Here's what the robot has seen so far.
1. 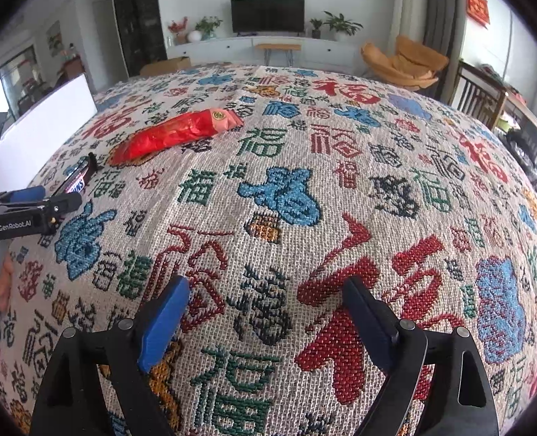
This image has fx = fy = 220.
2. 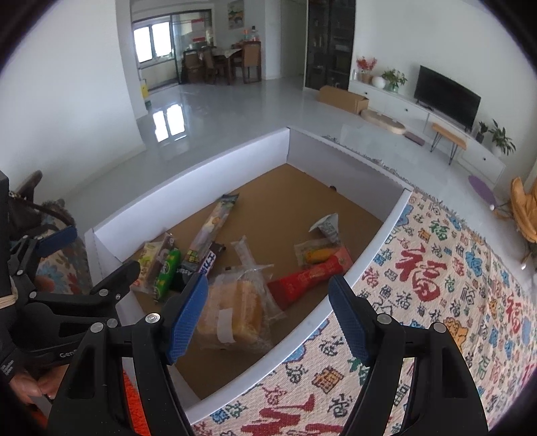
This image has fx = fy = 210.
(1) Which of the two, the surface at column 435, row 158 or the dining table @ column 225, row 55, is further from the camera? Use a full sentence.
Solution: As for the surface at column 435, row 158 and the dining table @ column 225, row 55, the farther away is the dining table @ column 225, row 55.
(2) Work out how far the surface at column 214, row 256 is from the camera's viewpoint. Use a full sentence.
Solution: Looking through the camera, the surface at column 214, row 256 is about 31.2 centimetres away.
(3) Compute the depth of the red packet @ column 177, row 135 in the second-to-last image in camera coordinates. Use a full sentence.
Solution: The z-distance from the camera to the red packet @ column 177, row 135 in the second-to-last image is 18.9 centimetres.
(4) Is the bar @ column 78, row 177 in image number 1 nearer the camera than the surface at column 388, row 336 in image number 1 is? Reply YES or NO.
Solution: NO
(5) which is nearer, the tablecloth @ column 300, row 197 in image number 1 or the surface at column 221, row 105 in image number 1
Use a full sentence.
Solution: When the tablecloth @ column 300, row 197 in image number 1 and the surface at column 221, row 105 in image number 1 are compared by distance to the camera, the closer is the tablecloth @ column 300, row 197 in image number 1.
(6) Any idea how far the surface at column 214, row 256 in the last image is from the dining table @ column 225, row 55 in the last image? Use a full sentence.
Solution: The distance of the surface at column 214, row 256 in the last image from the dining table @ column 225, row 55 in the last image is about 398.9 centimetres.
